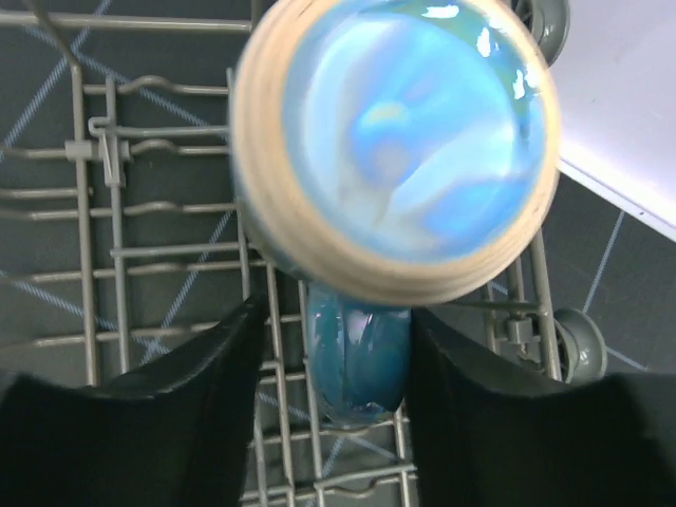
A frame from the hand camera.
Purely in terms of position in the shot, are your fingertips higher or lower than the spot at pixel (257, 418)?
higher
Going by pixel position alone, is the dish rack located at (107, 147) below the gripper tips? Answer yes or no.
no
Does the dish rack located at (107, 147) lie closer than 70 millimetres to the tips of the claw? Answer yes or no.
no
